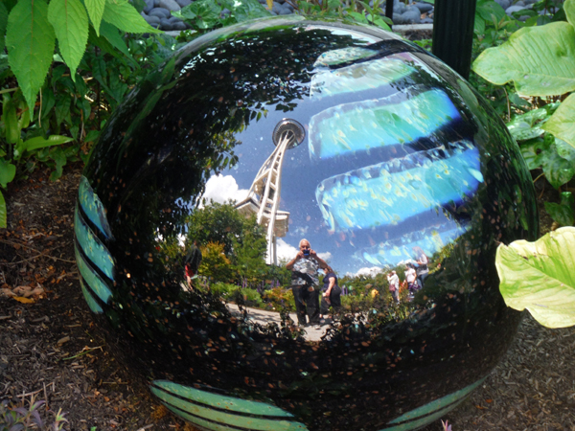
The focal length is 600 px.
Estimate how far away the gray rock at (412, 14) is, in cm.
564.1
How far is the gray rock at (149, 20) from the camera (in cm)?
568.8
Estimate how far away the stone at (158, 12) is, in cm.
591.8
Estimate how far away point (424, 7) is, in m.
6.031
